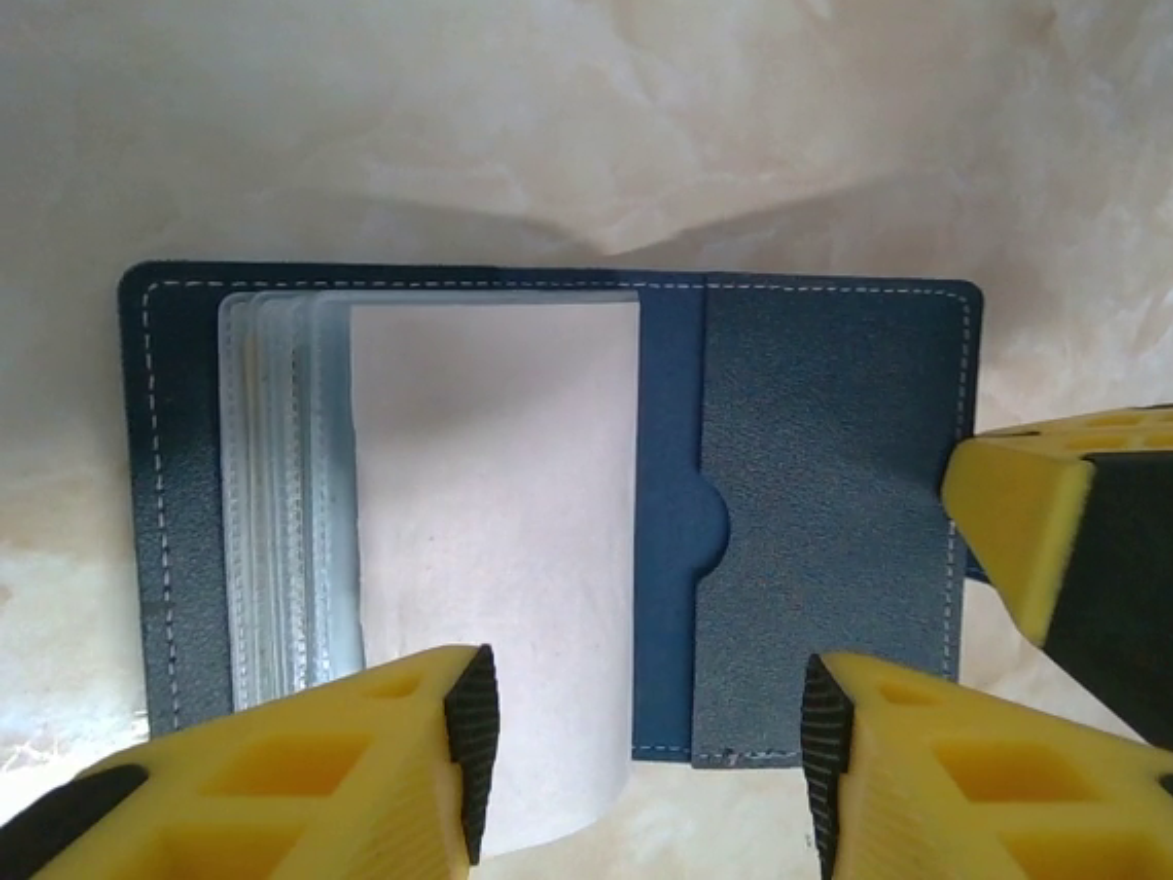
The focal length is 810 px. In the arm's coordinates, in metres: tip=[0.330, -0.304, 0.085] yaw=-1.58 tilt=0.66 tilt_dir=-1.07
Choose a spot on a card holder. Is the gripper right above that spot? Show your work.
Card holder: pixel (807, 401)
Where the gripper would land: (500, 574)
Offset right in the image ≈ 0.069 m
Offset up in the image ≈ 0.022 m
Image right, in the arm's axes = (cos(yaw), sin(yaw)) = (cos(-1.58), sin(-1.58)) = (-0.009, -1.000)
Image up, in the arm's axes = (-sin(yaw), cos(yaw)) = (1.000, -0.009)
Move = offset right * image right + offset up * image up = 0.069 * (-0.009, -1.000) + 0.022 * (1.000, -0.009) = (0.021, -0.069) m
Goal = tip + move = (0.330, -0.304) + (0.021, -0.069) = (0.351, -0.373) m
Distance to move = sqrt(0.021^2 + (-0.069)^2) = 0.072 m
Lined up (within 0.02 m)? 0.072 >= 0.02, so no
